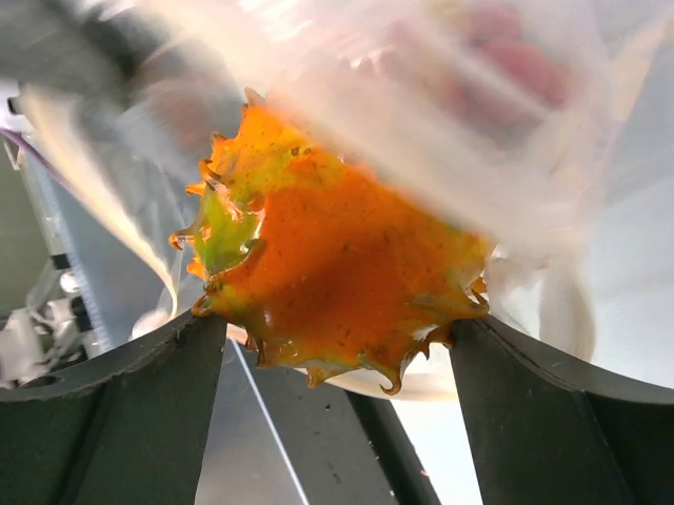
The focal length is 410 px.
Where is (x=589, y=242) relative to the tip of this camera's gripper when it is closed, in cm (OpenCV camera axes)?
(14.4, -2.1, 8.5)

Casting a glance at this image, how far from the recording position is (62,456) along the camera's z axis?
0.201 ft

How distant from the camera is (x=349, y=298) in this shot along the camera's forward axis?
0.117 meters

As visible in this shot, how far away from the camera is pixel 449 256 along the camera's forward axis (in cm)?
10.9

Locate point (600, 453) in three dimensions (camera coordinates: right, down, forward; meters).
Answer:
(0.040, 0.031, 0.062)

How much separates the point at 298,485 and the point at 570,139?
16.43 inches

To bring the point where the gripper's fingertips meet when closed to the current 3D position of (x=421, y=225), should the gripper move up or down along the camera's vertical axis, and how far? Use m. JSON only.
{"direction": "up", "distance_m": 0.023}

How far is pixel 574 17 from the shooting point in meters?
0.220

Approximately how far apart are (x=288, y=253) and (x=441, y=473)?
297mm

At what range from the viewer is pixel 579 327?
0.806 feet

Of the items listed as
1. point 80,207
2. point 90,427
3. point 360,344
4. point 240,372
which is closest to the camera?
point 90,427

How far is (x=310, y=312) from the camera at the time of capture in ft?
0.389

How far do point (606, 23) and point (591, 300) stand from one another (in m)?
0.149

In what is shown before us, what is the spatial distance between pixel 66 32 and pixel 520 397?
12.3 centimetres

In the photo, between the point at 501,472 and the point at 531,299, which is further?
the point at 531,299

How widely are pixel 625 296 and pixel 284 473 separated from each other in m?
0.387

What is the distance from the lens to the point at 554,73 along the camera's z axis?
0.757ft

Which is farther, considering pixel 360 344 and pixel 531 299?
pixel 531 299

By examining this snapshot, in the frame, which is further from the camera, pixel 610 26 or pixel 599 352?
pixel 599 352

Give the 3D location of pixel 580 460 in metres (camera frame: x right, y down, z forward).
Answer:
(0.040, 0.035, 0.067)

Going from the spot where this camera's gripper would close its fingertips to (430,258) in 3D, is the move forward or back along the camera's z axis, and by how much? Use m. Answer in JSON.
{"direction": "back", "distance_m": 0.040}

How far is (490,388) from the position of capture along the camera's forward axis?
0.107m

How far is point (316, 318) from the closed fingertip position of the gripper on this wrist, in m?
0.031

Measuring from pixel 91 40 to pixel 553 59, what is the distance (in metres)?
0.232

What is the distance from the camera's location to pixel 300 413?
0.417 metres

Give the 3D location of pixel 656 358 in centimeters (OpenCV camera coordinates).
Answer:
(17.3, 6.0, 22.3)

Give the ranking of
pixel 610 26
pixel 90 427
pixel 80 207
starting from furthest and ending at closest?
pixel 80 207 → pixel 610 26 → pixel 90 427
